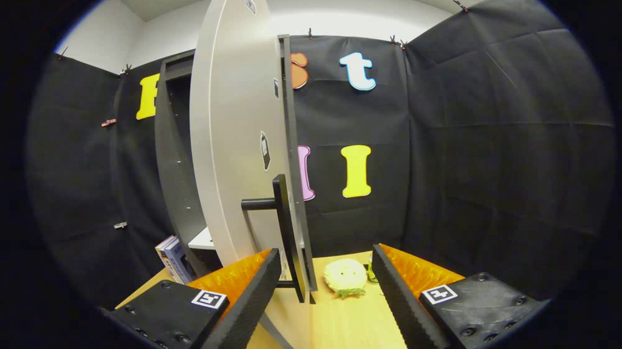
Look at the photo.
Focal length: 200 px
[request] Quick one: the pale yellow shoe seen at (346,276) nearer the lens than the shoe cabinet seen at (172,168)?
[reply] no
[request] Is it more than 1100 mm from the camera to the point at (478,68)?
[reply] no
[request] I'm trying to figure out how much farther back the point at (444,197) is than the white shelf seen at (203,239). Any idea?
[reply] 292 mm
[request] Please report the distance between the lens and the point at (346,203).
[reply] 1074 mm
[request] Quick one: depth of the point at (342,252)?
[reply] 1124 mm
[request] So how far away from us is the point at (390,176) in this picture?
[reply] 1050 mm
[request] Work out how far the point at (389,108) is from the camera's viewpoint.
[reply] 992 mm
